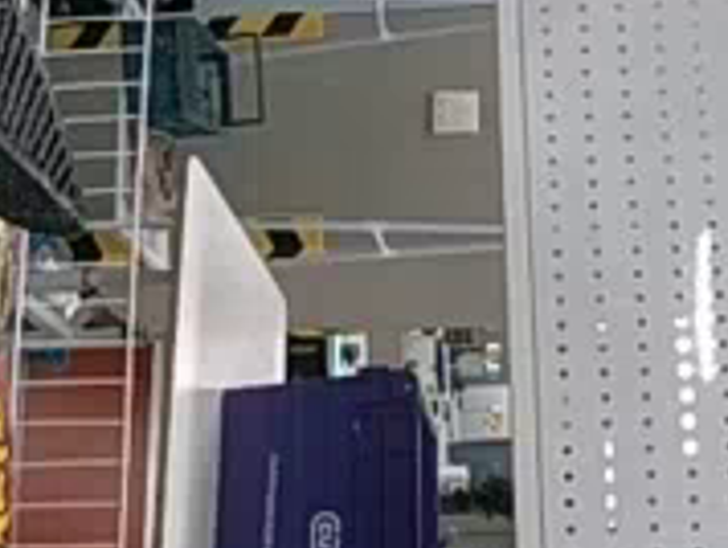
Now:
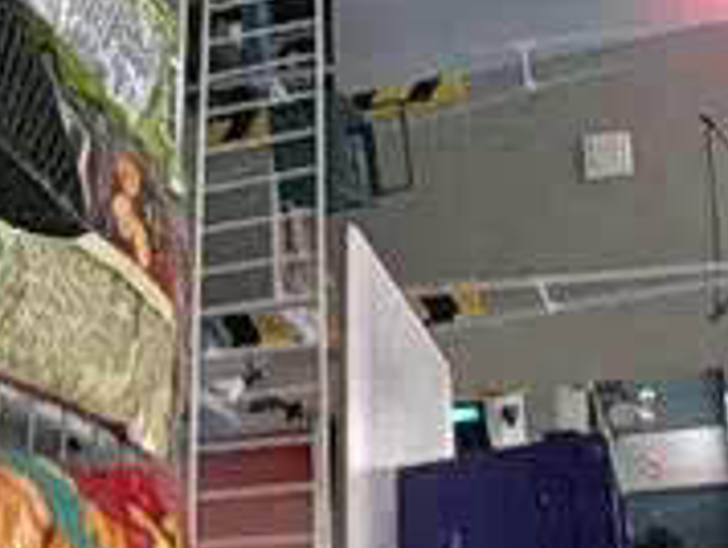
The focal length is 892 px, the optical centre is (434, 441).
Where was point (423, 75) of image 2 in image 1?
[286, 9]
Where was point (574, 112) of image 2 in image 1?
[427, 66]
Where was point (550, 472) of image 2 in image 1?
[362, 403]
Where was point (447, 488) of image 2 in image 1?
[271, 411]
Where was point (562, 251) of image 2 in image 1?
[401, 200]
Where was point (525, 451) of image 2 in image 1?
[340, 382]
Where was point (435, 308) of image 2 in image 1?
[279, 243]
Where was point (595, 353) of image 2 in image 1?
[430, 301]
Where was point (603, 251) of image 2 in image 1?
[443, 204]
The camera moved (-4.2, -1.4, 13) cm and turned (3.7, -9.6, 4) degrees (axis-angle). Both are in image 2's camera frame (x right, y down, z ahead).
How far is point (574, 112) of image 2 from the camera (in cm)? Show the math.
In image 1: (427, 66)
Lens distortion: small
With the camera's turn undone = (427, 66) rotated by (-3.7, 9.6, -4) degrees = (552, 125)
Disparity in x = 552 - 574 = -22 px
Pixels from centre = 552 - 434 = 118 px
Depth = (focal length · move right - pixels from centre · move ahead) / disparity = (892 · (-4.2) - 118 · 13) / (-22) = (-3746.4 - 1534) / (-22) = -5280.4 / (-22) = 240.0 cm
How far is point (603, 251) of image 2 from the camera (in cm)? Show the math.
In image 1: (443, 204)
Lens distortion: small
With the camera's turn undone = (443, 204) rotated by (-3.7, 9.6, -4) degrees = (578, 257)
Disparity in x = 578 - 603 = -25 px
Pixels from centre = 578 - 434 = 144 px
Depth = (focal length · move right - pixels from centre · move ahead) / disparity = (892 · (-4.2) - 144 · 13) / (-25) = (-3746.4 - 1872) / (-25) = -5618.4 / (-25) = 224.7 cm
